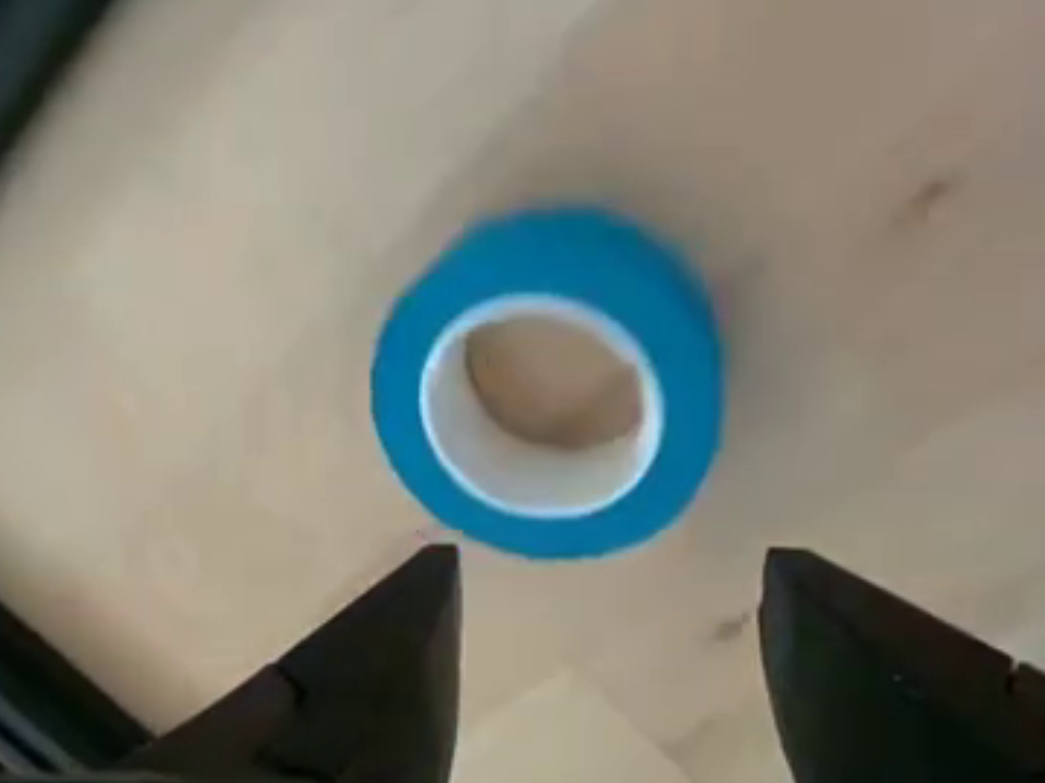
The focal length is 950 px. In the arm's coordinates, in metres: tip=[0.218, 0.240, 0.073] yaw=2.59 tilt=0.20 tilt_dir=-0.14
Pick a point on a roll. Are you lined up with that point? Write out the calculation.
Roll: pixel (548, 379)
Going straight down, the gripper lands at: (636, 394)
Error right in the picture ~ -0.019 m
Error up in the picture ~ -0.009 m
Picture right, in the arm's axes = (cos(yaw), sin(yaw)) = (cos(2.59), sin(2.59)) = (-0.852, 0.524)
Picture up, in the arm's axes = (-sin(yaw), cos(yaw)) = (-0.524, -0.852)
Move = error right * picture right + error up * picture up = -0.019 * (-0.852, 0.524) + (-0.009) * (-0.524, -0.852) = (0.021, -0.002) m
Target = tip + move = (0.218, 0.240) + (0.021, -0.002) = (0.239, 0.238) m
Distance to move = sqrt(0.021**2 + (-0.002)**2) = 0.021 m
Lined up (within 0.02 m)? 0.021 >= 0.02, so no
